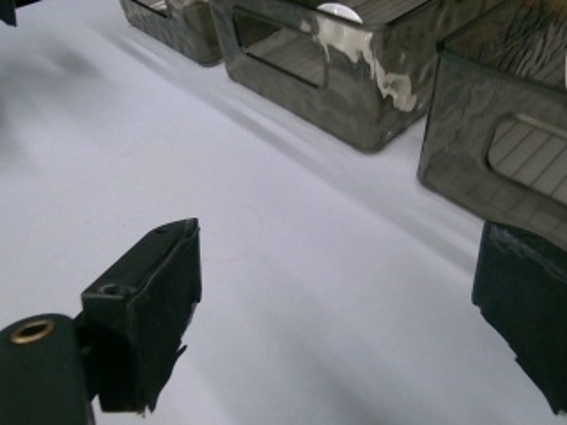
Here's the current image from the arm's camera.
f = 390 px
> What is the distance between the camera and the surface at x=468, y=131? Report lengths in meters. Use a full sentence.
The z-distance from the camera to the surface at x=468, y=131 is 0.165 meters.
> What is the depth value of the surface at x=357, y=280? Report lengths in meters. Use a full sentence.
The surface at x=357, y=280 is at a depth of 0.172 meters.
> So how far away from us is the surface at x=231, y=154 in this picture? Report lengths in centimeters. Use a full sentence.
Looking through the camera, the surface at x=231, y=154 is about 24.2 centimeters away.
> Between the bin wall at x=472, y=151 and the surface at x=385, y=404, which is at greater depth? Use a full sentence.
Of the bin wall at x=472, y=151 and the surface at x=385, y=404, the camera is farther from the bin wall at x=472, y=151.
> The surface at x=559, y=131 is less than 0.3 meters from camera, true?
yes
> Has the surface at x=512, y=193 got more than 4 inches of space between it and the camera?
yes
